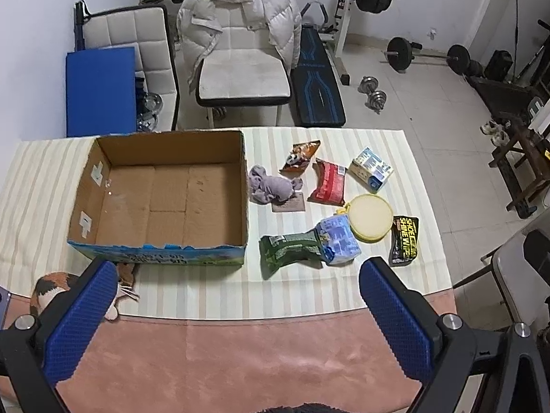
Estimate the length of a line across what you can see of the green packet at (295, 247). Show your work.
Physical size ≈ 11.5 cm
Endpoints: (261, 256), (320, 242)
Size in the image = sqrt((320 - 261)^2 + (256 - 242)^2) = 61 px
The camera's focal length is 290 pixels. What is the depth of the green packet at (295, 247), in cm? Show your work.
Depth = focal length * physical size / size in the image = 290 * 11.5 / 61 = 54.7 cm
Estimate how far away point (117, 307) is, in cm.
48.1
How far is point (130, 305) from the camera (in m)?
0.485
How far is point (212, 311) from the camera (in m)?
0.485
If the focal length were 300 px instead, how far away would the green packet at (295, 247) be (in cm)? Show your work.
Depth = focal length * physical size / size in the image = 300 * 11.5 / 61 = 56.6 cm
